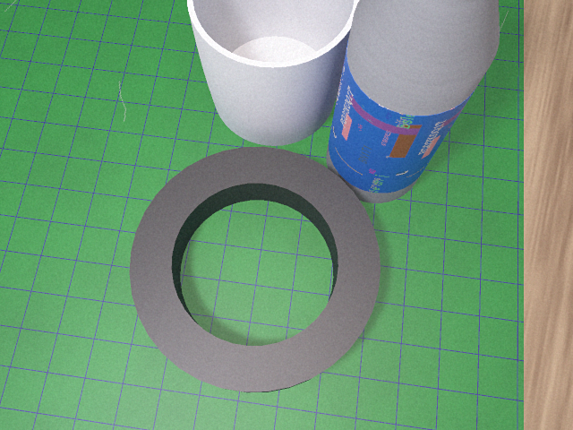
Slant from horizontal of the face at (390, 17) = 69°
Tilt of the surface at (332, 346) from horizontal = 0°
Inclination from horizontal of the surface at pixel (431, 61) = 69°
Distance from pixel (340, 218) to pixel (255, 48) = 11.5 cm
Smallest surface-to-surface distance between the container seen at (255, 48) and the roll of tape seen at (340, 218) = 1.0 cm
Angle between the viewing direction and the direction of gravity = 18°
